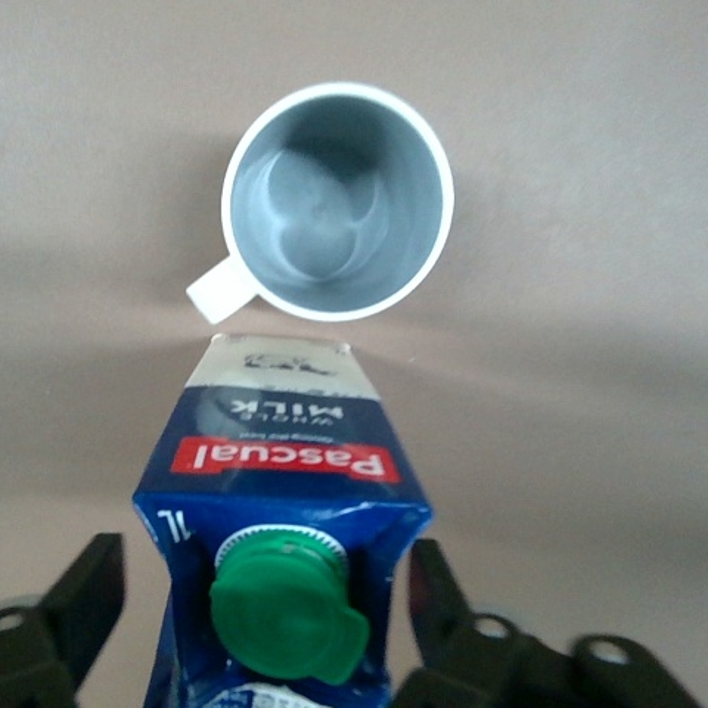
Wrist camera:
Is the green cap @ (286, 623) too wide to fit between gripper fingers that open to 1.7 cm? Reply YES or NO.
YES

To get to the green cap @ (286, 623), does the cup need to travel up or down in the frame?
down

The green cap @ (286, 623) is fixed in place. Closer to the camera or farther from it: which way does the cup have to go to reach it?
closer

